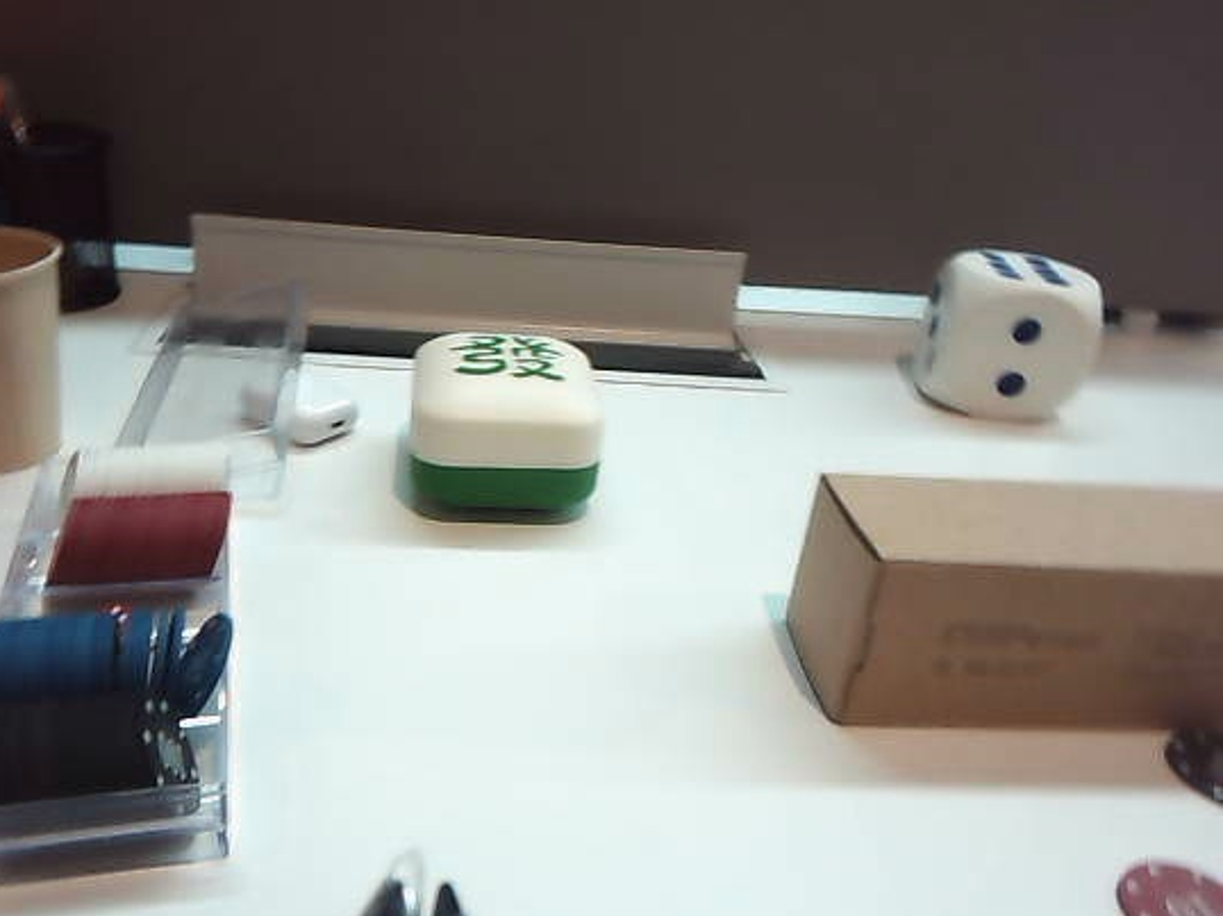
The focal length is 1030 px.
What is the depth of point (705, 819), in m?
0.316
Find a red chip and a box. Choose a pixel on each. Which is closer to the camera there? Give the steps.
Red chip: at (144, 537), depth ≈ 37.2 cm
Box: at (953, 601), depth ≈ 33.6 cm
Compare the depths: 33.6 < 37.2
Answer: box
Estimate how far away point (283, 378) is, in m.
0.550
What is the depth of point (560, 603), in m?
0.412
